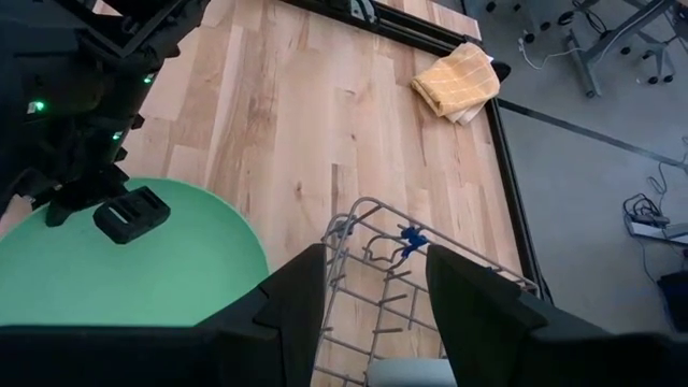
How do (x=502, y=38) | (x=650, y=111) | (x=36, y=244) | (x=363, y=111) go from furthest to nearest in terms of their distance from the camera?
(x=650, y=111) > (x=502, y=38) > (x=363, y=111) > (x=36, y=244)

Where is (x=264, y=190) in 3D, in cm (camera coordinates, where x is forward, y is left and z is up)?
(48.4, 11.3, 0.7)

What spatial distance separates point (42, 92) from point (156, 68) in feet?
0.269

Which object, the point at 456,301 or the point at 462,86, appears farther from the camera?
the point at 462,86

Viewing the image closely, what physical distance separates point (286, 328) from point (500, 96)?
2536mm

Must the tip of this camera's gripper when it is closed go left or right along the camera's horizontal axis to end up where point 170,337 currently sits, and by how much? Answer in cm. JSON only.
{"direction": "left", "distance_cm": 2.8}

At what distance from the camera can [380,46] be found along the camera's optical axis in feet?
2.319

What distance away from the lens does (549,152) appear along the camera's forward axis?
7.283ft

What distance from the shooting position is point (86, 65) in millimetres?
209

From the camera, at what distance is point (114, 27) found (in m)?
0.215

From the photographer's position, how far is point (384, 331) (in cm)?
46.2

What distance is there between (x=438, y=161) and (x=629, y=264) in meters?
2.140

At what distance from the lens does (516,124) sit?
7.262ft

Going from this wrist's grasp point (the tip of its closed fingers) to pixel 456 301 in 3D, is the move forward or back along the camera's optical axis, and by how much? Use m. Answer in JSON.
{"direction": "back", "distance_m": 0.025}

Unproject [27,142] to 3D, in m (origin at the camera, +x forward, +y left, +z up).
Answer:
(0.208, 0.193, 0.032)

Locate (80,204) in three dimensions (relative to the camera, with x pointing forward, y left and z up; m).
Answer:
(0.302, 0.234, -0.008)

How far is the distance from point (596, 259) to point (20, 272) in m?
2.408

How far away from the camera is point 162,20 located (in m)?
0.224

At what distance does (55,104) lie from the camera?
0.196 meters

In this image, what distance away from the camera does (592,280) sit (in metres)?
1.881

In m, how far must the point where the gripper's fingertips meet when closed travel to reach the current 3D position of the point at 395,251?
0.422

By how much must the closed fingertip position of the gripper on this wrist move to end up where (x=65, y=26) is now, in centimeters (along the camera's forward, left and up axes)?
(8.5, 17.0, 11.5)

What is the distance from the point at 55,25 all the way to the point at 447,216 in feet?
1.768

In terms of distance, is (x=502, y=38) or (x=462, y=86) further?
(x=502, y=38)

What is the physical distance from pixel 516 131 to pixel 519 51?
0.854 m

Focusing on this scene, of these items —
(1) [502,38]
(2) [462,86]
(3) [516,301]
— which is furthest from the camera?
(1) [502,38]

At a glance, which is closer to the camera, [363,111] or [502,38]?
[363,111]
